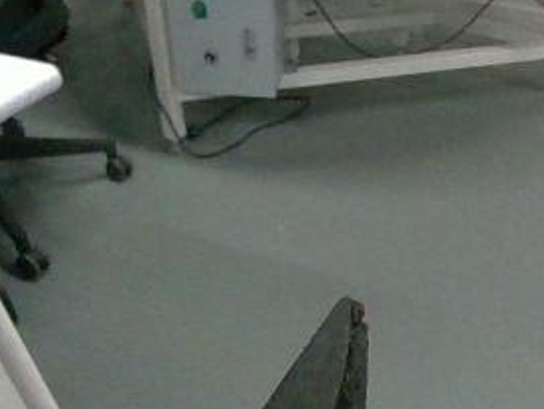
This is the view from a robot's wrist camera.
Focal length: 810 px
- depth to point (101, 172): 210.0 cm
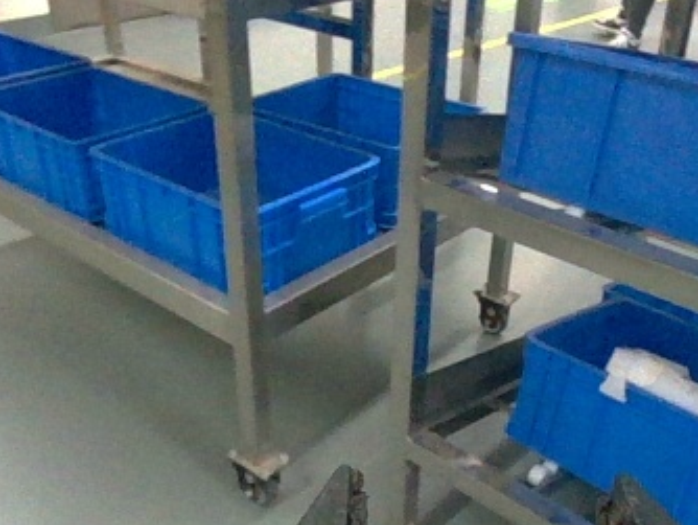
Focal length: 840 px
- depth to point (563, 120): 97.2 cm
